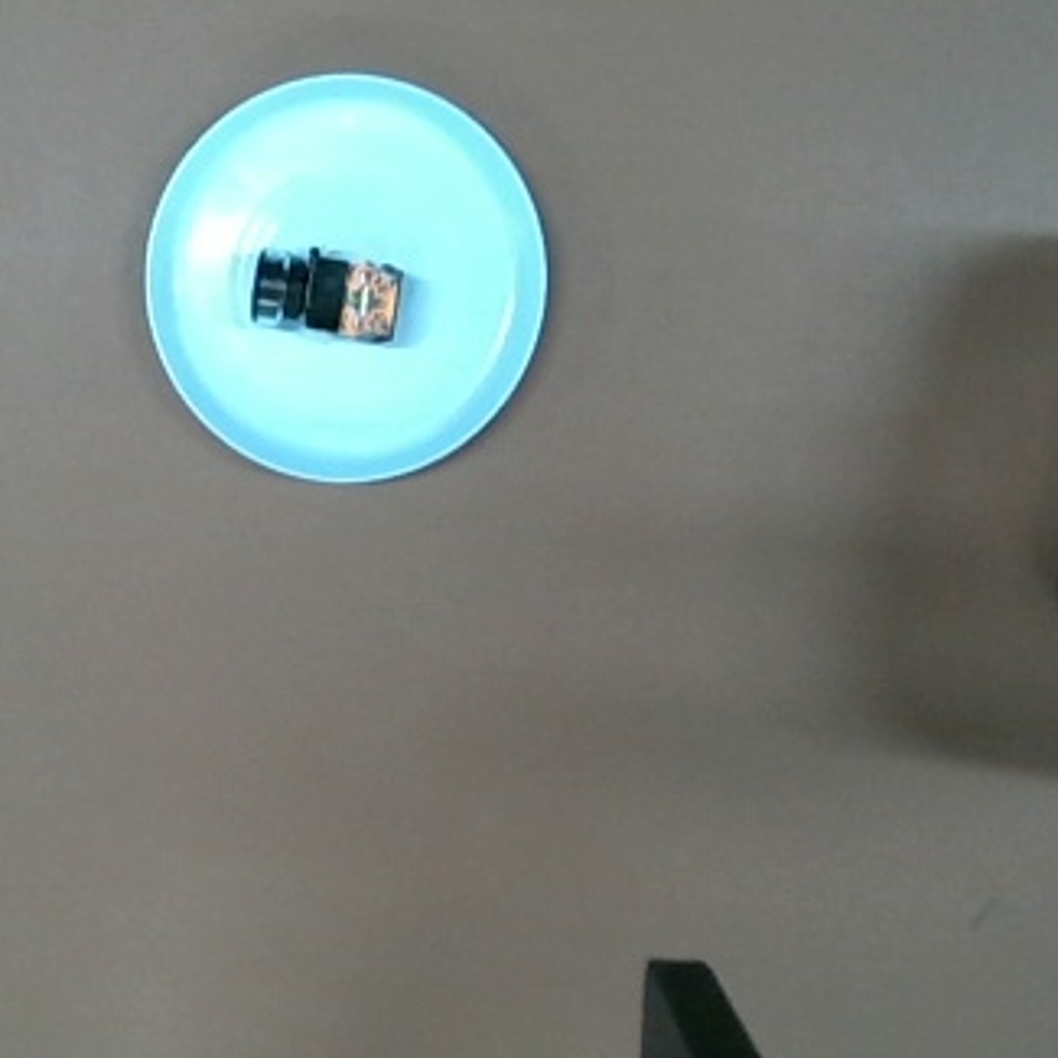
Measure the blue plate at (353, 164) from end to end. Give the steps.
True span ~ 18.4 cm
Opposite edges: (346, 76), (346, 480)
Span in pixels = 480 - 76 = 404 px
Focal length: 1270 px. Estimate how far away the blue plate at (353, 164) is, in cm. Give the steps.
Depth = focal length * true span / span in pixels = 1270 * 18.4 / 404 = 57.8 cm
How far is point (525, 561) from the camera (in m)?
0.62
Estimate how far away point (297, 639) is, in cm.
62.9
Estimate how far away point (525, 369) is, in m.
0.59
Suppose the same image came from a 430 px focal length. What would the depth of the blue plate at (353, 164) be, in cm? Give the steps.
Depth = focal length * true span / span in pixels = 430 * 18.4 / 404 = 19.6 cm
